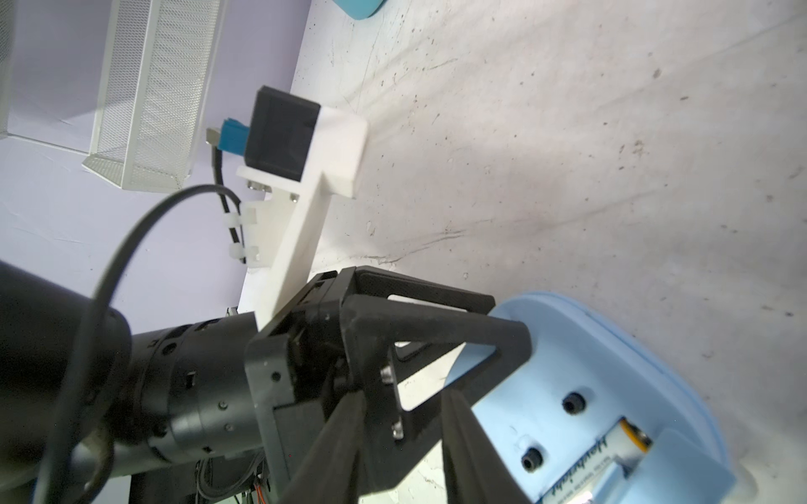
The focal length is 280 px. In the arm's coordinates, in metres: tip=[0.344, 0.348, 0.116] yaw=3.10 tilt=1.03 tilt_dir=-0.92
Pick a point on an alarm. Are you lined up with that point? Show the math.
Alarm: pixel (568, 349)
Going straight down, the gripper lands at: (525, 375)
Gap right in the picture ≈ 0.035 m
Gap up in the picture ≈ 0.016 m
Picture right, in the arm's axes = (cos(yaw), sin(yaw)) = (cos(3.10), sin(3.10)) = (-0.999, 0.042)
Picture up, in the arm's axes = (-sin(yaw), cos(yaw)) = (-0.042, -0.999)
Move = gap right × picture right + gap up × picture up = 0.035 × (-0.999, 0.042) + 0.016 × (-0.042, -0.999) = (-0.036, -0.015) m
Goal = tip + move = (0.344, 0.348) + (-0.036, -0.015) = (0.308, 0.333) m
Length of the move = √((-0.036)² + (-0.015)²) = 0.039 m
Lined up (within 0.02 m)? 0.039 ≥ 0.02, so no
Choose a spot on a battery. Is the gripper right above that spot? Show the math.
Battery: pixel (598, 463)
Going straight down, the gripper lands at: (525, 375)
Gap right in the picture ≈ 0.041 m
Gap up in the picture ≈ -0.019 m
Picture right, in the arm's axes = (cos(yaw), sin(yaw)) = (cos(3.10), sin(3.10)) = (-0.999, 0.042)
Picture up, in the arm's axes = (-sin(yaw), cos(yaw)) = (-0.042, -0.999)
Move = gap right × picture right + gap up × picture up = 0.041 × (-0.999, 0.042) + (-0.019) × (-0.042, -0.999) = (-0.040, 0.021) m
Goal = tip + move = (0.344, 0.348) + (-0.040, 0.021) = (0.304, 0.369) m
Length of the move = √((-0.040)² + 0.021²) = 0.045 m
Lined up (within 0.02 m)? 0.045 ≥ 0.02, so no
